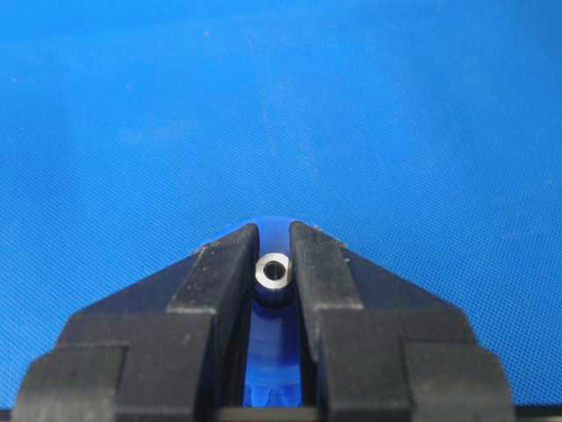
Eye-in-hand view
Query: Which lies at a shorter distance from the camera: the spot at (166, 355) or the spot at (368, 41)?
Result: The spot at (166, 355).
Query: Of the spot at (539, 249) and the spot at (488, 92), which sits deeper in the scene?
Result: The spot at (488, 92).
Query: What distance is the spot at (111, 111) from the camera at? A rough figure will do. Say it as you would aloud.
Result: Eleven inches.
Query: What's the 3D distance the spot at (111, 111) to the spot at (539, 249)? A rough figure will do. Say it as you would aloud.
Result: Eight inches.
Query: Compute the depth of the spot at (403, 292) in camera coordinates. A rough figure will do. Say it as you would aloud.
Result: Four inches.
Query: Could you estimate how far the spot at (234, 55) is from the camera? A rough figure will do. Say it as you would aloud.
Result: Eleven inches.
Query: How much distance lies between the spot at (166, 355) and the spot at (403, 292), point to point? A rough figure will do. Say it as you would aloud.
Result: Two inches.
